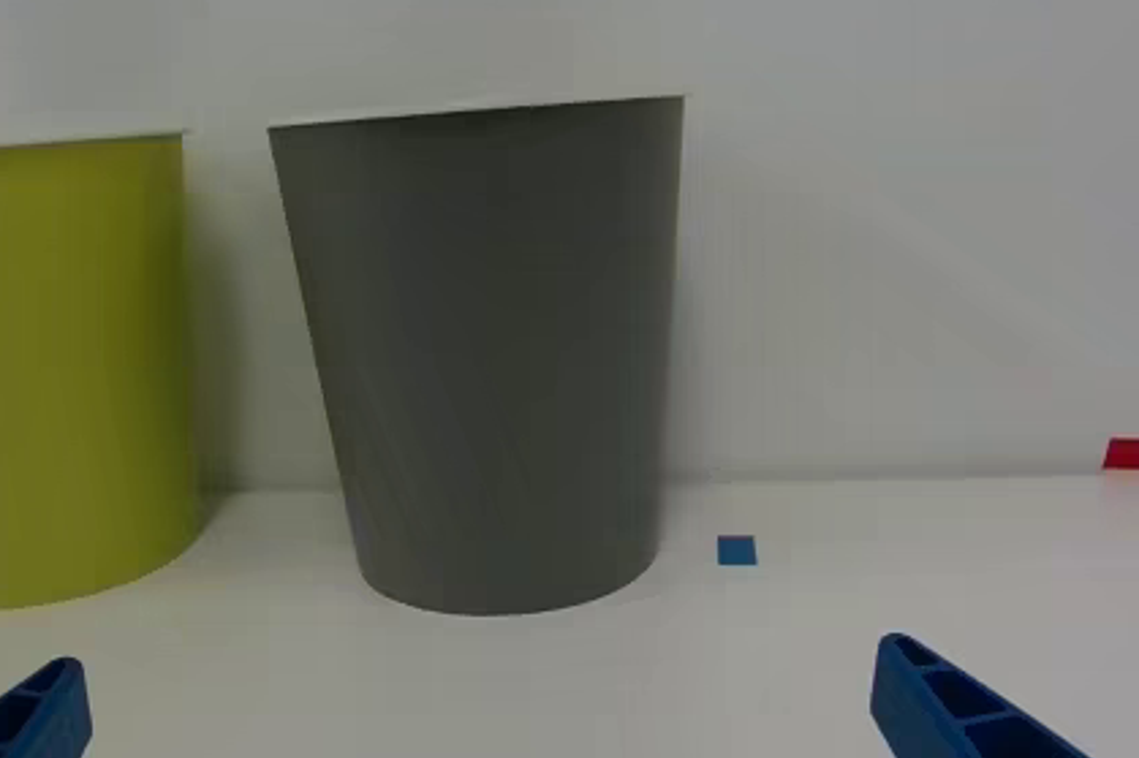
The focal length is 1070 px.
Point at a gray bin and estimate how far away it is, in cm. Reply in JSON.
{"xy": [493, 346], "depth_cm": 45.2}
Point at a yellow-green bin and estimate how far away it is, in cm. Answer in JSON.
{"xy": [12, 376], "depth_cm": 50.2}
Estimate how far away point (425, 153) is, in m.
0.424
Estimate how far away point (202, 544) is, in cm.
60.9
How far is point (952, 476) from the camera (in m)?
0.639
